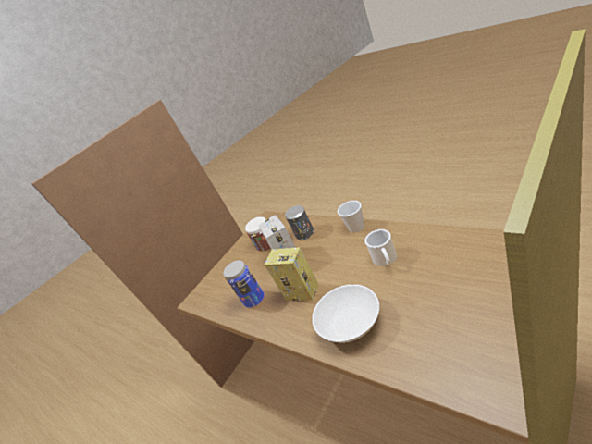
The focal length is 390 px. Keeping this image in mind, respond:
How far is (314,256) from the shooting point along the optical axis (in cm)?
132.7

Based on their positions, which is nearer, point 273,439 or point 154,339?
point 273,439

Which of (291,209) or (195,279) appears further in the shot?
(195,279)

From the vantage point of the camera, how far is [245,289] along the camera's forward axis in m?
1.201

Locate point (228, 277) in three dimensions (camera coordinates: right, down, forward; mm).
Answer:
(-203, 165, 1178)

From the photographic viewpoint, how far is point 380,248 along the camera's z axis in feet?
3.681

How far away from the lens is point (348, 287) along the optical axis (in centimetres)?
108.8

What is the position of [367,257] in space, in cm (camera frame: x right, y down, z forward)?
(22.5, 11.2, 122.0)

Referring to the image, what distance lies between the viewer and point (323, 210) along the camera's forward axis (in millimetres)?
2822

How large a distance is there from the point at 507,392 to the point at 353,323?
0.389 metres

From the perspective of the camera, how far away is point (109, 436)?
1.991m

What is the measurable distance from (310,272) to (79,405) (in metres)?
1.885

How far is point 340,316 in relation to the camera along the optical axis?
107.3 centimetres

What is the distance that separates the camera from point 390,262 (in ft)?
3.793

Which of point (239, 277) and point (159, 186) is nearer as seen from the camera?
point (239, 277)

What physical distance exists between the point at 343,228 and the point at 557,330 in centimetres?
75.7

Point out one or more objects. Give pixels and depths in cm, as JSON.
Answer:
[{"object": "mug", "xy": [382, 252], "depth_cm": 113.0}, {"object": "jar", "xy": [257, 234], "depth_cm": 141.6}, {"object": "can", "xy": [299, 222], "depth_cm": 137.4}, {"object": "box", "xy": [292, 274], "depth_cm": 111.7}]

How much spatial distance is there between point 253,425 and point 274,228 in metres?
0.990
